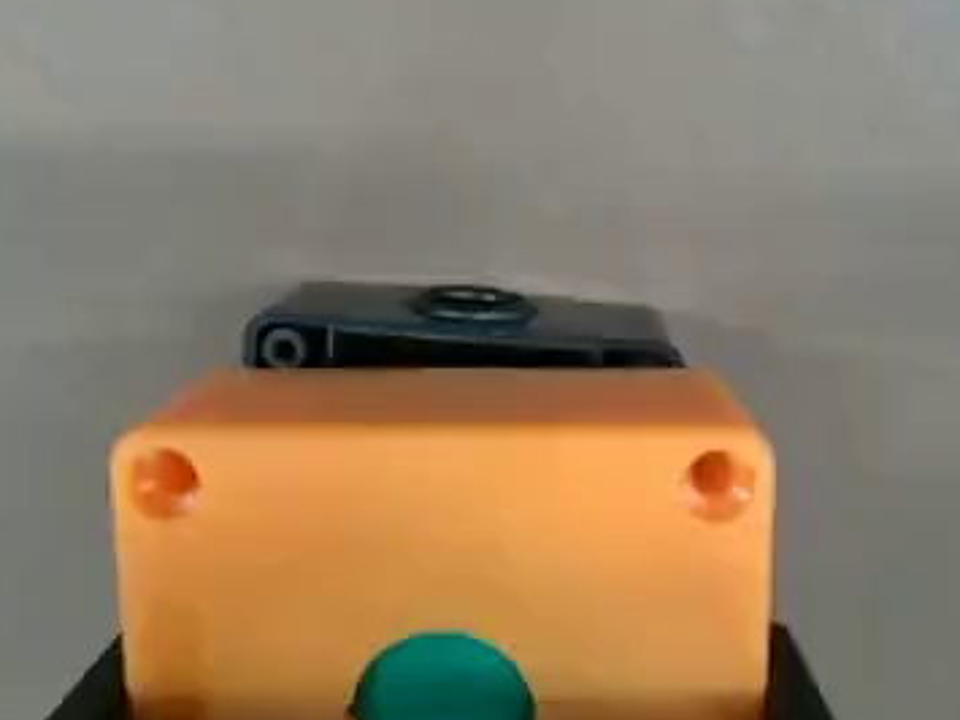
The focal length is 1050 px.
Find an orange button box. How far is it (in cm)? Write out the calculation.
Pixel: (442, 648)
Edge pixels: (125, 655), (763, 655)
Size in pixels = 763 - 125 = 638 px
Physical size ≈ 7.5 cm
Distance from the camera = focal length · physical size / size in pixels = 1050 · 7.5 / 638 = 12.3 cm
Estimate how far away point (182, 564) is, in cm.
12.2
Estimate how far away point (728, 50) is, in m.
0.19
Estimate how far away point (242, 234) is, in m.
0.19
